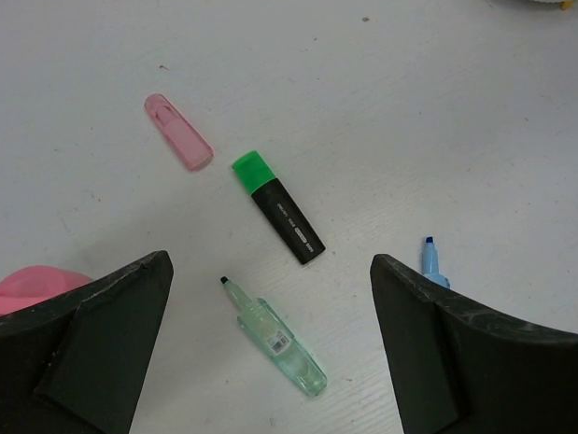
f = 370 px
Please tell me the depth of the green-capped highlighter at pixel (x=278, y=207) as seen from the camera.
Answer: roughly 30.1 cm
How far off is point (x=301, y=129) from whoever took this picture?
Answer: roughly 33.6 cm
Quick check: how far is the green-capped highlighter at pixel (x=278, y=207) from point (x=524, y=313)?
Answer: roughly 21.5 cm
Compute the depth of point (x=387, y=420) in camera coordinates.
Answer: roughly 27.4 cm
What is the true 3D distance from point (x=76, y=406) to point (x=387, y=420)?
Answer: roughly 25.3 cm
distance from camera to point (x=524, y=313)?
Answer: roughly 29.5 cm
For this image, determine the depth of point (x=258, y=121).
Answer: roughly 33.8 cm
